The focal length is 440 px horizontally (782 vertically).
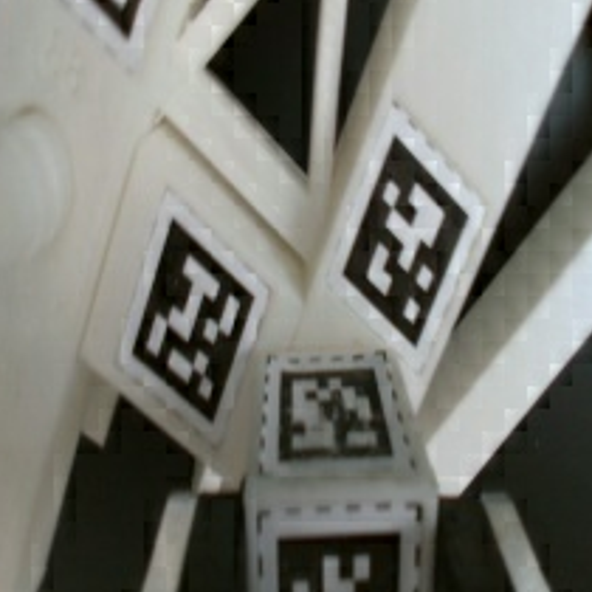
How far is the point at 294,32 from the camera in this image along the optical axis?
0.18m

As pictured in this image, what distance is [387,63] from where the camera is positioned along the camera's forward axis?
0.307 feet

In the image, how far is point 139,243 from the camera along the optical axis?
9.4 cm

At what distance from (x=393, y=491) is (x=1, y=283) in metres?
0.08

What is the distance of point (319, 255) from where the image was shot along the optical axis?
97 millimetres

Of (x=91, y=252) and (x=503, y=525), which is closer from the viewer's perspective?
(x=503, y=525)

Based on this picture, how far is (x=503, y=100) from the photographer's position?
0.296 ft

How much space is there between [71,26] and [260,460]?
0.06 meters

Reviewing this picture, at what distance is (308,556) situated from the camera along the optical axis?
2.63 inches

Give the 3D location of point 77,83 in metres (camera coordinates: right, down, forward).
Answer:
(-0.043, -0.023, 0.088)

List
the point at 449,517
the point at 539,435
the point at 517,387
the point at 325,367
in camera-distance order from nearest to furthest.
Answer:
the point at 449,517 → the point at 325,367 → the point at 517,387 → the point at 539,435

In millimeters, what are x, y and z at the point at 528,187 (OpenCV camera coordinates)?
(98, -26, 186)

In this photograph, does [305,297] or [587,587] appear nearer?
[305,297]

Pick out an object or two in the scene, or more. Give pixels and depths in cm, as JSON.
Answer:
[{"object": "leg", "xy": [331, 469], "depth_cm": 6.7}]

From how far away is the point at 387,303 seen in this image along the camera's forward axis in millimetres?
98

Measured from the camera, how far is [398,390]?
8.0cm

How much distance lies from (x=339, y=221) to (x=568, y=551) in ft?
0.67
